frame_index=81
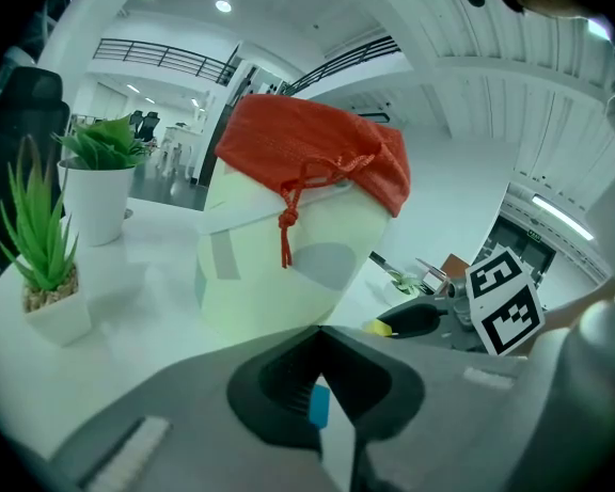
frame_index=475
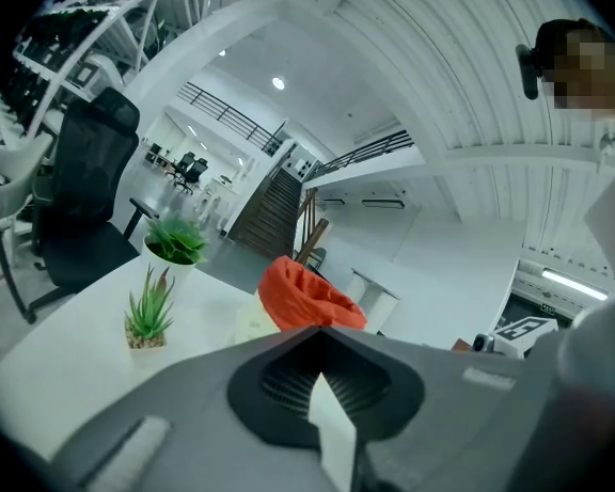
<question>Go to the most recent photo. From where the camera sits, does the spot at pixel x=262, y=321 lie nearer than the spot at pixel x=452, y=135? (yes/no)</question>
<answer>Yes</answer>
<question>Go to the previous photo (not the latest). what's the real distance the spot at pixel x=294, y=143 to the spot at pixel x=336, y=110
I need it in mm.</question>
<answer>28</answer>
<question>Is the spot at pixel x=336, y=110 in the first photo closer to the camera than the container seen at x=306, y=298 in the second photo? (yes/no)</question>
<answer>Yes</answer>
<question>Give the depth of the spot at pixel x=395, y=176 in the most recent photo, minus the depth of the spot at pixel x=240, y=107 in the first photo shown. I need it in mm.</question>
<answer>2058</answer>
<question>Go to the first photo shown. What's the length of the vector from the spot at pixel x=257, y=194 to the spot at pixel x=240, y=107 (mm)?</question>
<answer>64</answer>
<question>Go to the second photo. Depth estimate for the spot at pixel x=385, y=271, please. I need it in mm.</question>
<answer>2665</answer>
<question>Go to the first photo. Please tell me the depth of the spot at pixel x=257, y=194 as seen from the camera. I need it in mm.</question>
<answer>82</answer>
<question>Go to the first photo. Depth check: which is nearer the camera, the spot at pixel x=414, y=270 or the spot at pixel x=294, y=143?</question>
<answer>spot at pixel x=294, y=143</answer>
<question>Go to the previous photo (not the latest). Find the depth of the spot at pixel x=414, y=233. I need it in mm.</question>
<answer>2044</answer>
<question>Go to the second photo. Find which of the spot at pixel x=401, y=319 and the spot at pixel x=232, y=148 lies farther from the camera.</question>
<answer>spot at pixel x=232, y=148</answer>
